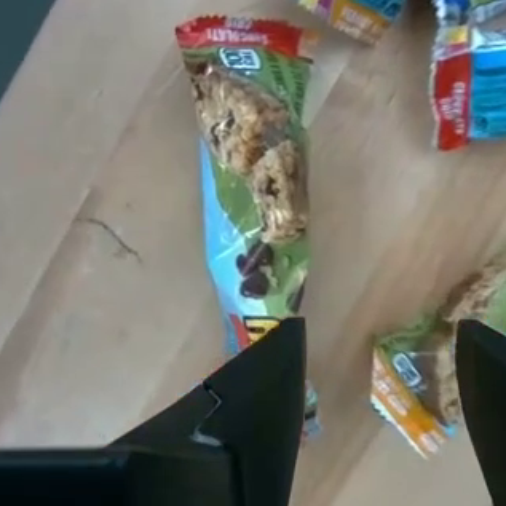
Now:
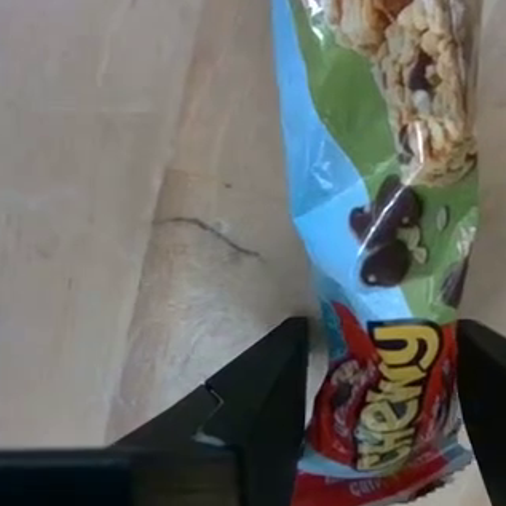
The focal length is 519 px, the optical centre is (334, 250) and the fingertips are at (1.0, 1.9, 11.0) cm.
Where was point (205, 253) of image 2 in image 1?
[102, 245]
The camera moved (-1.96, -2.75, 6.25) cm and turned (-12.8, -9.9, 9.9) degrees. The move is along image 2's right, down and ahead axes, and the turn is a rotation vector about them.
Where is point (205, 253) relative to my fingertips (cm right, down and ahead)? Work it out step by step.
In image 1: (102, 245)
Lens distortion: small
Without the rotation = (102, 245) rotated by (12.8, 9.9, -9.9) degrees = (192, 162)
Parallax in y = 162 − 253 = -91 px
Pixels from centre = 162 − 250 = -88 px
Depth = (focal length × move down − pixels from centre × move ahead) ÷ parallax = (519 × (-2.75) − (-88) × 6.25) ÷ (-91) = (-1427.25 − (-550)) ÷ (-91) = -877.25 ÷ (-91) = 9.6 cm
Right of the camera = (x − centre x) × depth ÷ focal length = (205 − 334) × 9.6 ÷ 519 = -2.4 cm
Down from the camera = (y − centre y) × depth ÷ focal length = (253 − 250) × 9.6 ÷ 519 = 0.1 cm
From the fingertips = (right, down, depth) − fingertips = (-2.4, 0.1, 9.6) − (1.0, 1.9, 11.0) = (-3.4, -1.8, -1.4) cm
Between the fingers? no
